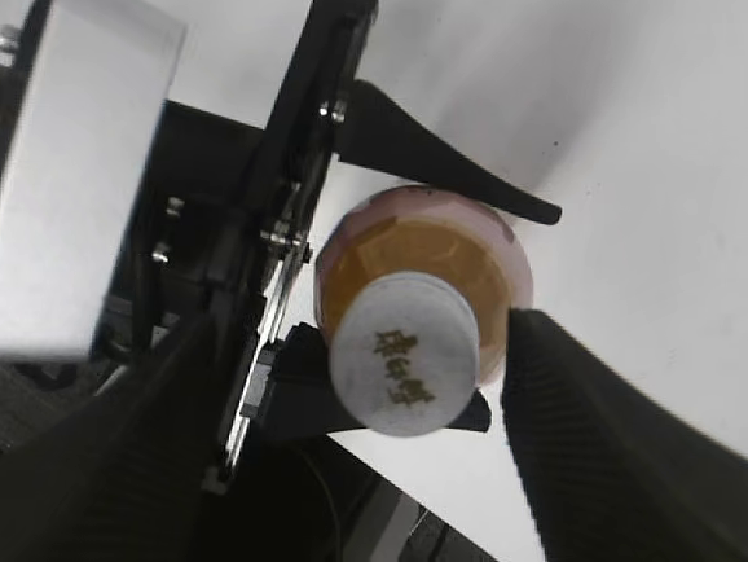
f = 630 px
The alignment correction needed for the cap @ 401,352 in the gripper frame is 0.8 centimetres right and 0.0 centimetres up.
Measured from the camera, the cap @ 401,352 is 12.3 centimetres away.
